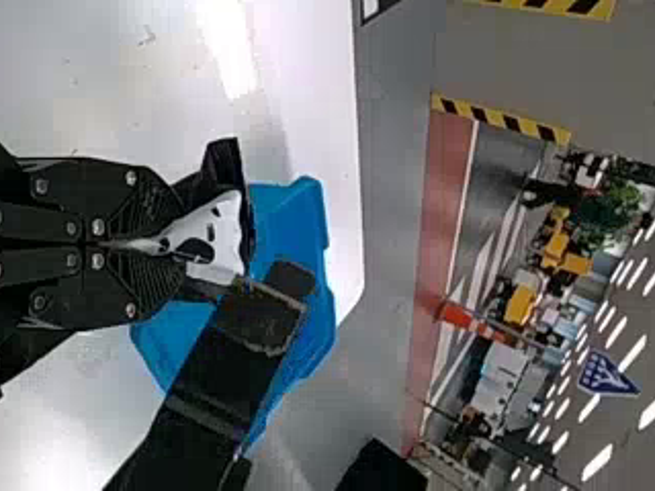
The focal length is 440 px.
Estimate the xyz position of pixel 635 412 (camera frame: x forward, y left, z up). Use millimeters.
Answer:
(5792, -4037, -2190)

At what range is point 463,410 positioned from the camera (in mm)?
8876

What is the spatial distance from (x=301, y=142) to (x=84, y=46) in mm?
271

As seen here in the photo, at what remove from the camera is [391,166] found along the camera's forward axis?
2612mm

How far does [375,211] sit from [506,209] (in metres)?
3.860

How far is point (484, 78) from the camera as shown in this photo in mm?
2353

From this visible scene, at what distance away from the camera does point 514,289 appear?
328.80 inches

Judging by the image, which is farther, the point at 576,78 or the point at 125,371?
the point at 576,78

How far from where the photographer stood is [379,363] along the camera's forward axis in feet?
13.079

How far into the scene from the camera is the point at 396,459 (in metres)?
4.571

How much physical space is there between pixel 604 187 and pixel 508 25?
7.795 m

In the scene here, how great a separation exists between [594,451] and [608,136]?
5.969m

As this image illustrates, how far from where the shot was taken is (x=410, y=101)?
2455 millimetres

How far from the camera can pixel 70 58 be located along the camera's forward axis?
0.295 meters

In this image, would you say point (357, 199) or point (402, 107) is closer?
point (357, 199)

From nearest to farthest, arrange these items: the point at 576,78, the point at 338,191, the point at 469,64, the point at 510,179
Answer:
the point at 338,191 < the point at 576,78 < the point at 469,64 < the point at 510,179

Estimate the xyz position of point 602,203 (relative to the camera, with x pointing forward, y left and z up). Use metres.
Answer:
(8.584, -5.345, 0.818)

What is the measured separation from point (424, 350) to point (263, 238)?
5.056m

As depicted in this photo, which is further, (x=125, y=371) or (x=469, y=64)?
(x=469, y=64)

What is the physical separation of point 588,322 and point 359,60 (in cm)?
908.4

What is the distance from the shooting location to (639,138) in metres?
2.073

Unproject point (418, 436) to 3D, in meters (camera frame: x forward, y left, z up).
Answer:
(7.183, -1.476, -3.107)

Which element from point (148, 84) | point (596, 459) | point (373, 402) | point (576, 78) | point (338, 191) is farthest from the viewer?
point (596, 459)
